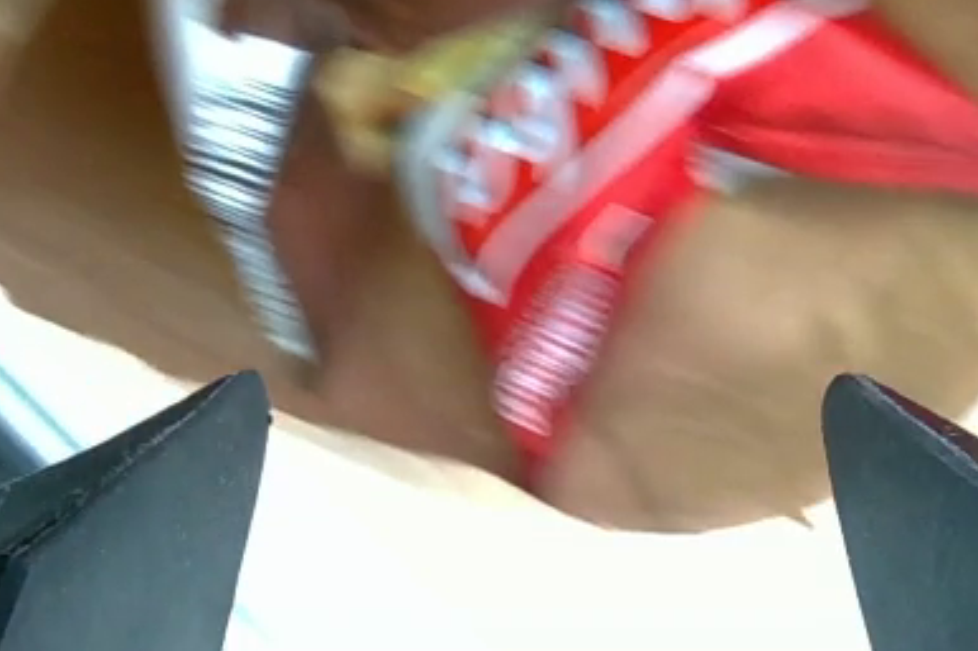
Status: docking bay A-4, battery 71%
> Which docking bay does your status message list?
The status message lists docking bay A-4.
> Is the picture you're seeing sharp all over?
No, it's blurry.
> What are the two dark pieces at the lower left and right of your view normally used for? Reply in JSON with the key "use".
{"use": "gripping and holding objects"}
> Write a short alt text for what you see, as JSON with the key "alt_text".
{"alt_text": "Blurry view of shiny packets on a brown surface, with two dark gripper fingers at the lower edges"}
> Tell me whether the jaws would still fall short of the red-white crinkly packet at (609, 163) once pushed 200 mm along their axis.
No.
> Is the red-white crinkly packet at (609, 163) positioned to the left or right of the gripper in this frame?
Right.
